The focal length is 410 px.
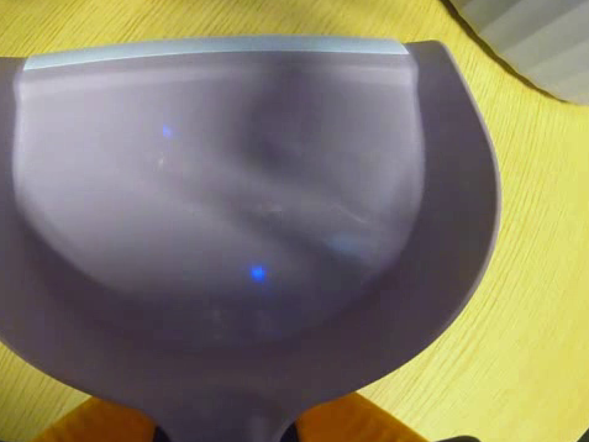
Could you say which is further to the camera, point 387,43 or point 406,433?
point 387,43

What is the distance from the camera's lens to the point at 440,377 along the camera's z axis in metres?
0.19

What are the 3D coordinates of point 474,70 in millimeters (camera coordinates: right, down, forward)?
(107, -93, 195)

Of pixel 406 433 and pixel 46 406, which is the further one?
pixel 46 406

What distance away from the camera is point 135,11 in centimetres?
16.9

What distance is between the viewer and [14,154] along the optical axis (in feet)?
0.46

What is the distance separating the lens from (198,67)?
0.496 ft

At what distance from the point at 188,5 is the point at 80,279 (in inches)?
6.47

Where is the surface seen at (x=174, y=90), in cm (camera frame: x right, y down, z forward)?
(-5.0, -6.3, 15.3)

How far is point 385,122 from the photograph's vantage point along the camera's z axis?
16.6 centimetres

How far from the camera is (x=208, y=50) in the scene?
0.483ft

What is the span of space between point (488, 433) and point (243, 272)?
199 millimetres

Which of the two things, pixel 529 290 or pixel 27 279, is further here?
pixel 529 290

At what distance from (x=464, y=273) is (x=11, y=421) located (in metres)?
0.24

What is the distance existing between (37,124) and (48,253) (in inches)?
2.66

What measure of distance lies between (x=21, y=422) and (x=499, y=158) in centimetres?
31.1

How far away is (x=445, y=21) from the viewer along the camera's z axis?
7.64 inches

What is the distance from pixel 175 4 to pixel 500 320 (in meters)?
0.26

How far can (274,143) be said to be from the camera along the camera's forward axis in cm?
16.1

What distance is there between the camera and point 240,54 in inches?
5.91

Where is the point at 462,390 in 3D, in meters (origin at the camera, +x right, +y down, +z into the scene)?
(0.098, 0.107, 0.189)
